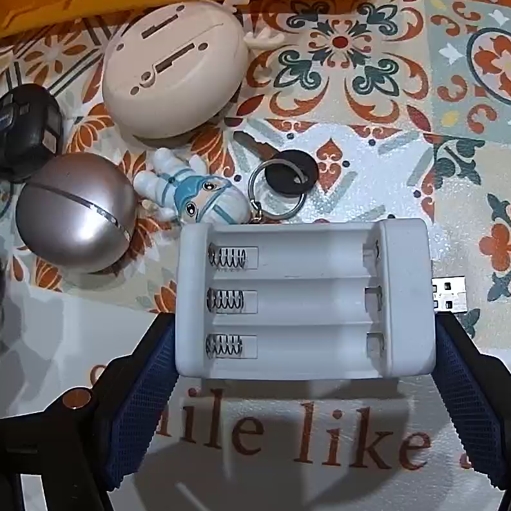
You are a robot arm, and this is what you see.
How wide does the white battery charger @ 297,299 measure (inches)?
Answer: 2 in.
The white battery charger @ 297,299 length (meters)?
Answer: 0.07 m.
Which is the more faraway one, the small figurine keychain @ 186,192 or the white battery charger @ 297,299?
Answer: The small figurine keychain.
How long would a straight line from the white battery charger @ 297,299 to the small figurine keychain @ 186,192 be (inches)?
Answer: 2 in.
